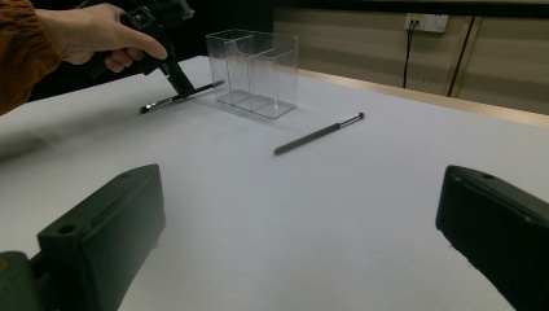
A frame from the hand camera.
> How wide is the box seen at (x=254, y=71) from the gripper's point of view? Measure in inches. Return JSON.
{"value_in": 5}
> What's the depth of the pen seen at (x=161, y=101) in this frame? Measure in inches. Return JSON.
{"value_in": 18}
> What's the camera depth reading for the box seen at (x=254, y=71)? Measure in inches. Return JSON.
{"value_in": 15}
